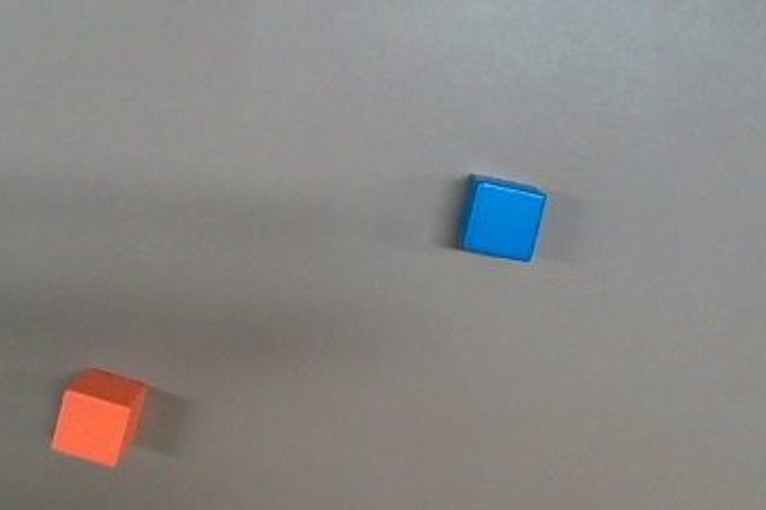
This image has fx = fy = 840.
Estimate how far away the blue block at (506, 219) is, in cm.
58.7
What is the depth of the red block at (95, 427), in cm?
61.3
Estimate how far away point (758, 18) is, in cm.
59.9
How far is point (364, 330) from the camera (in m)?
0.65
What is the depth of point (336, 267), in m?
0.64
